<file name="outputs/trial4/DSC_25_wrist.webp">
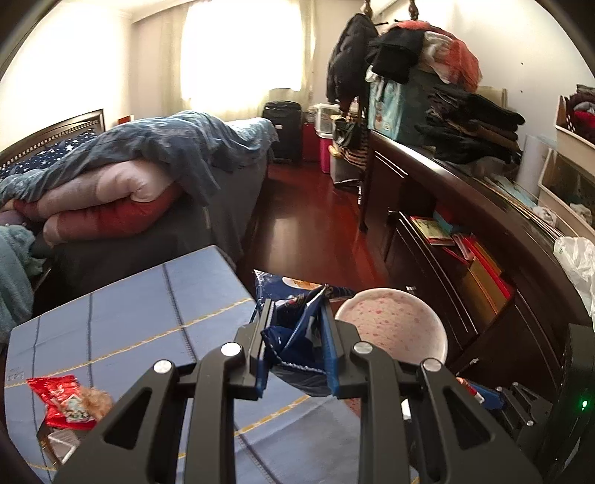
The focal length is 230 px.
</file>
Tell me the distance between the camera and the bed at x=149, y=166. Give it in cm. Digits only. 35.5
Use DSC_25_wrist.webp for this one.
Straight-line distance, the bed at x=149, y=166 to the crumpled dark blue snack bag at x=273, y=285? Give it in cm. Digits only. 39.7
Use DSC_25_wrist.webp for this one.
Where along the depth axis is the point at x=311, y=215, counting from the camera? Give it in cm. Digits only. 156.5
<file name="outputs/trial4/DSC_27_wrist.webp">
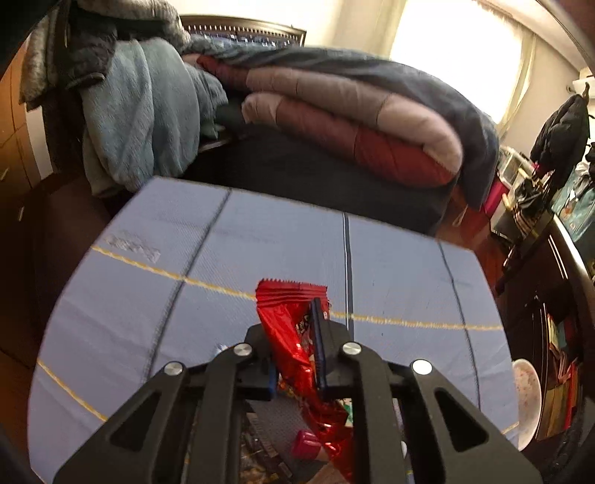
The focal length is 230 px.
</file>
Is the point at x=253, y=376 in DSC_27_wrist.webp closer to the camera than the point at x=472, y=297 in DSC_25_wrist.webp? Yes.
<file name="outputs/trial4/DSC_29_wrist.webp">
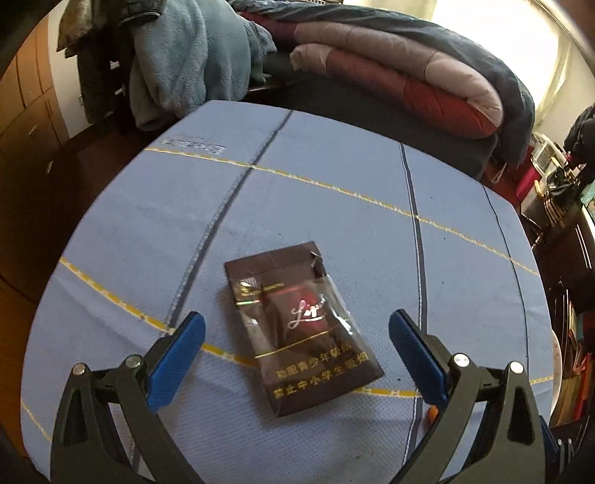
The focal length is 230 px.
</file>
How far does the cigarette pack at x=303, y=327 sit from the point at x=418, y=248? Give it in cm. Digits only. 13.0
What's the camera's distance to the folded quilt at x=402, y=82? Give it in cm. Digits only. 34.2
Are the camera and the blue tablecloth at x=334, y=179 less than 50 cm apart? Yes.
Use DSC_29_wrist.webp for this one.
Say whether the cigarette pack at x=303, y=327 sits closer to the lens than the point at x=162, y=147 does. Yes.
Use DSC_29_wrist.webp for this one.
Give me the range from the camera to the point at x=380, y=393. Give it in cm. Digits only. 11.1
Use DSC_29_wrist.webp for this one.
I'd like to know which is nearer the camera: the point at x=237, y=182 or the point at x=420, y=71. point at x=237, y=182
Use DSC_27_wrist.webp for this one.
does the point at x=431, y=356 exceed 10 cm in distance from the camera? Yes.
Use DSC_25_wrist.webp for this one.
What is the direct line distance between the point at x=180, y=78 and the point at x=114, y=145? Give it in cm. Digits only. 282.2
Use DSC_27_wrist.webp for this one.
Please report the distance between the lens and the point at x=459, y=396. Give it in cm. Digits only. 4.4
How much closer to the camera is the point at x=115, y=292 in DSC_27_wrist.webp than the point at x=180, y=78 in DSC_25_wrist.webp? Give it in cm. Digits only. 186.8
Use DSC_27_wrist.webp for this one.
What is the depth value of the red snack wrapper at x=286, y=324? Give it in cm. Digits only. 8.5
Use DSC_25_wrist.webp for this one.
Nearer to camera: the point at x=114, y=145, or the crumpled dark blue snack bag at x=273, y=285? crumpled dark blue snack bag at x=273, y=285
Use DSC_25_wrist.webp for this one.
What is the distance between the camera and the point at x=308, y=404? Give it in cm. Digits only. 19.1
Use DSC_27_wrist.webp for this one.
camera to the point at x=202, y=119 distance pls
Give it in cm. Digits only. 45.4
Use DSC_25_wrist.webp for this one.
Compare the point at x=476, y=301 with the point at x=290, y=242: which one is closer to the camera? point at x=476, y=301
